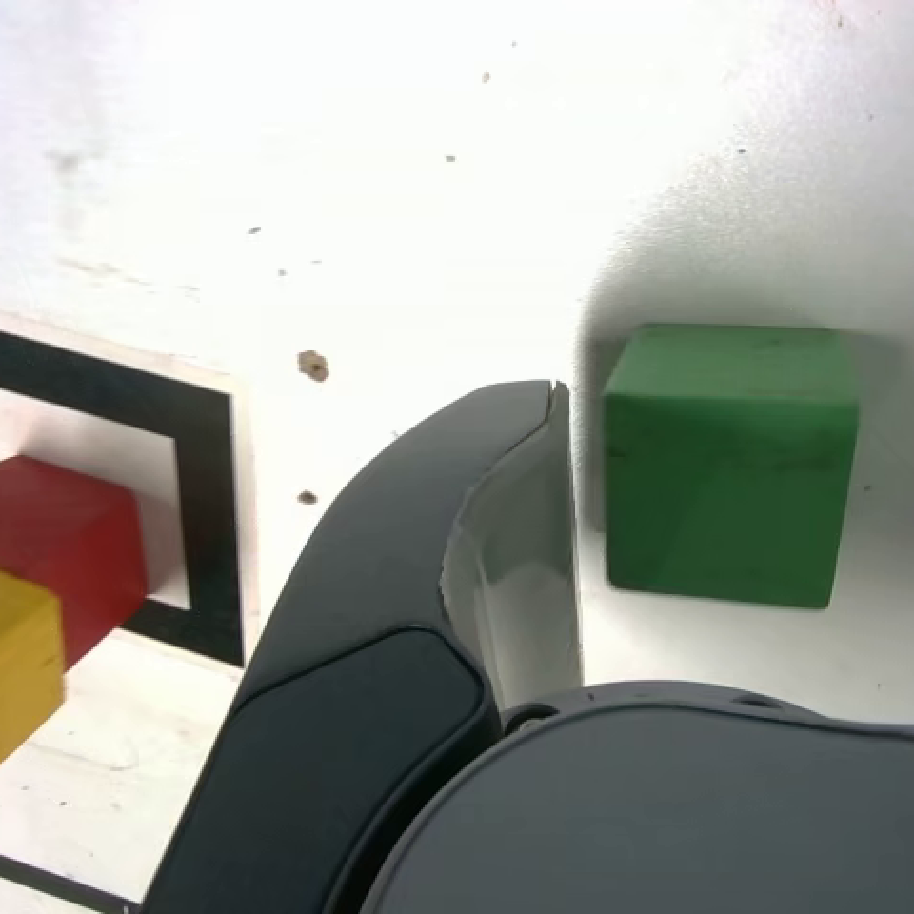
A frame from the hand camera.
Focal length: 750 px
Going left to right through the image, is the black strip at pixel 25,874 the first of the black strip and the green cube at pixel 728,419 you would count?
yes

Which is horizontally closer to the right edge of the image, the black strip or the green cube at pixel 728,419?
the green cube

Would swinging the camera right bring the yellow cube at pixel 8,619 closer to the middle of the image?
no

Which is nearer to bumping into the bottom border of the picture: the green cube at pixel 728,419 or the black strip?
the black strip

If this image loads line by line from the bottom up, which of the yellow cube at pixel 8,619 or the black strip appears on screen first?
the black strip

